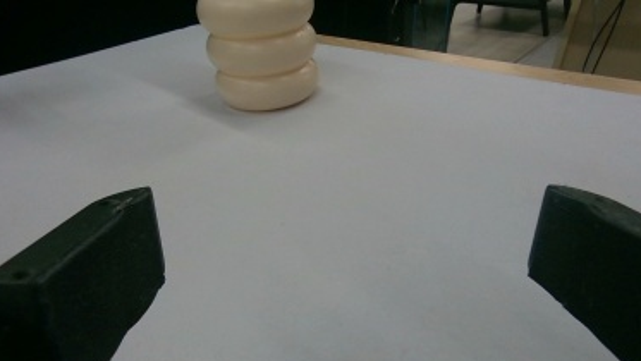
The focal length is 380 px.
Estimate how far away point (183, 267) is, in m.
0.20
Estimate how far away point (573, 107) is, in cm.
31.1
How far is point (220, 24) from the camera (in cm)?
30.3
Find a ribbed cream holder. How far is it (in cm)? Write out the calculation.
Position in the image: (260, 45)
Edge pixels: (208, 55), (311, 55)
Apparent size = 311 - 208 = 103 px
Actual size ≈ 9.2 cm
Depth = focal length × actual size / apparent size = 380 × 9.2 / 103 = 33.9 cm
